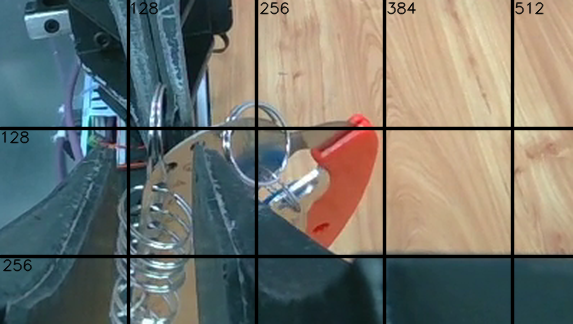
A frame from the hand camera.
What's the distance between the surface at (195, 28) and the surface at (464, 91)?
43.7 centimeters
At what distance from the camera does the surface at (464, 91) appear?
60.9 centimeters
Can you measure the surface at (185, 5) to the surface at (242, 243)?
13.0 centimeters
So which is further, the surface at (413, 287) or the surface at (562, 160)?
The surface at (562, 160)
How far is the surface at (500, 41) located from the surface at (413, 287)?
63.6 centimeters
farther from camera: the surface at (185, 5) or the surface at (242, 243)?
The surface at (185, 5)
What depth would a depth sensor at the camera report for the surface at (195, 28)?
21.7 centimeters
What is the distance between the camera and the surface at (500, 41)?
63.1 centimeters
